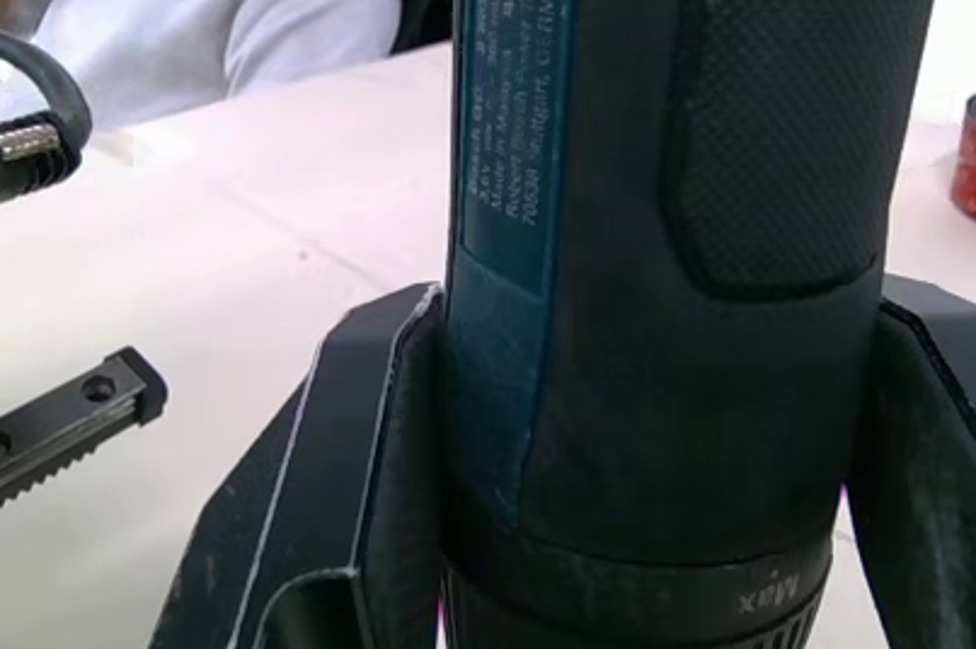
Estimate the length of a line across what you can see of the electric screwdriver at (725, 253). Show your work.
True span ≈ 3.3 cm
Edges: (452, 245), (883, 258)
Span in the image = √((883 - 452)² + (258 - 245)²) = 431 px
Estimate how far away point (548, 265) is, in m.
0.069
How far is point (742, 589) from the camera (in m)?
0.077
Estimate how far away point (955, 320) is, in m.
0.077
